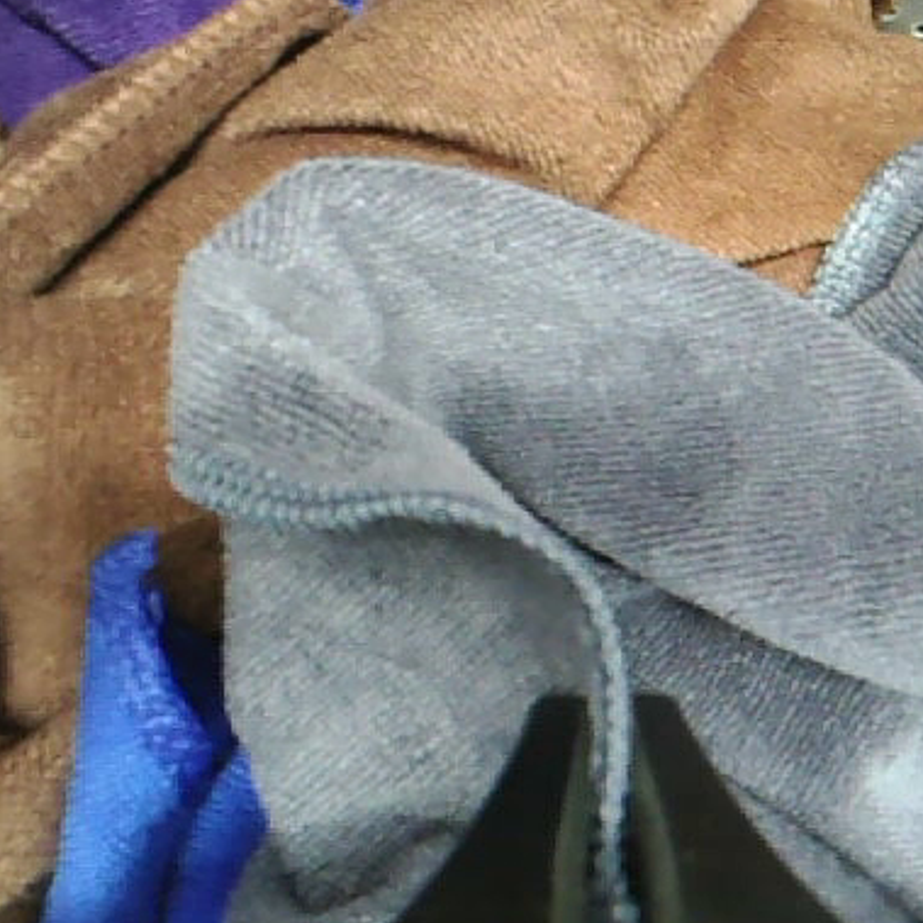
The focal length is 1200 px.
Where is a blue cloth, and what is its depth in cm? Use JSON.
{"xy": [166, 824], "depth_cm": 14.0}
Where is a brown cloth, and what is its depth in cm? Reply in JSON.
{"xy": [707, 88], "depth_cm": 19.7}
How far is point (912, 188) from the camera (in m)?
0.195
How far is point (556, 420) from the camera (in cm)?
17.4
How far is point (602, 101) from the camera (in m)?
0.181
